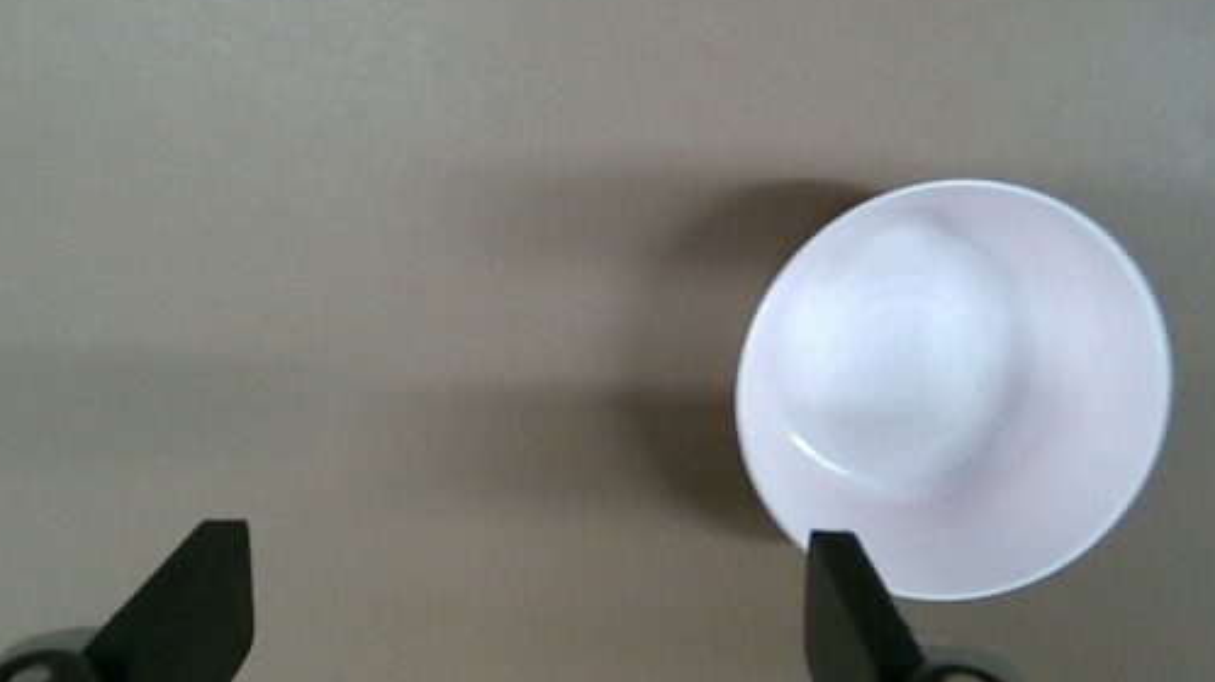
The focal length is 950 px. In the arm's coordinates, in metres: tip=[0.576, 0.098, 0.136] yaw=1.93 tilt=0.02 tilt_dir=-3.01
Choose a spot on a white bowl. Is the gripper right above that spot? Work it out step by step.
White bowl: pixel (953, 400)
Spot straight below the gripper: (556, 389)
Gap right in the picture ≈ 0.129 m
Gap up in the picture ≈ -0.007 m
Picture right, in the arm's axes = (cos(yaw), sin(yaw)) = (cos(1.93), sin(1.93)) = (-0.352, 0.936)
Picture up, in the arm's axes = (-sin(yaw), cos(yaw)) = (-0.936, -0.352)
Move = gap right × picture right + gap up × picture up = 0.129 × (-0.352, 0.936) + (-0.007) × (-0.936, -0.352) = (-0.039, 0.123) m
Goal = tip + move = (0.576, 0.098) + (-0.039, 0.123) = (0.537, 0.221) m
Length of the move = √((-0.039)² + 0.123²) = 0.129 m
Lined up (within 0.02 m)? 0.129 ≥ 0.02, so no
